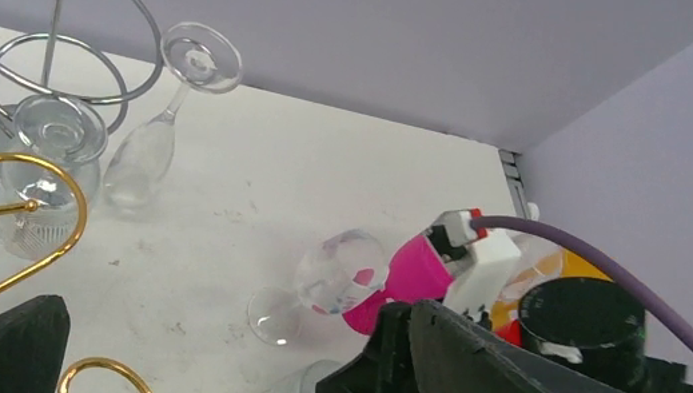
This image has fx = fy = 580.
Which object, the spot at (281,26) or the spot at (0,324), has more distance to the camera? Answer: the spot at (281,26)
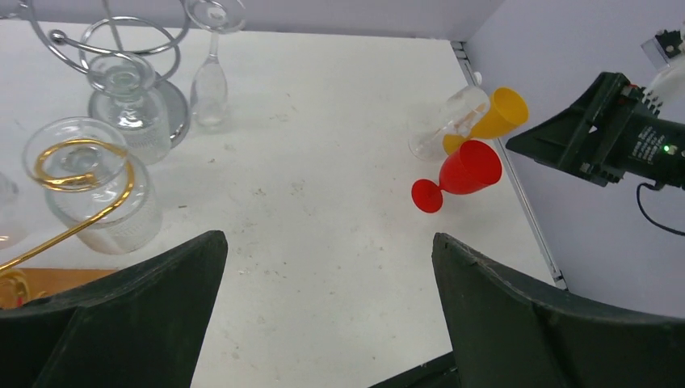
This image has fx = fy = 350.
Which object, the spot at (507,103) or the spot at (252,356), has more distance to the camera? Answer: the spot at (507,103)
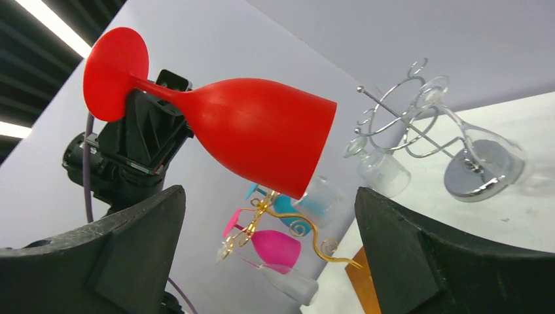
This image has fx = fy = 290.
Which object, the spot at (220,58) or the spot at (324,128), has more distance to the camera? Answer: the spot at (220,58)
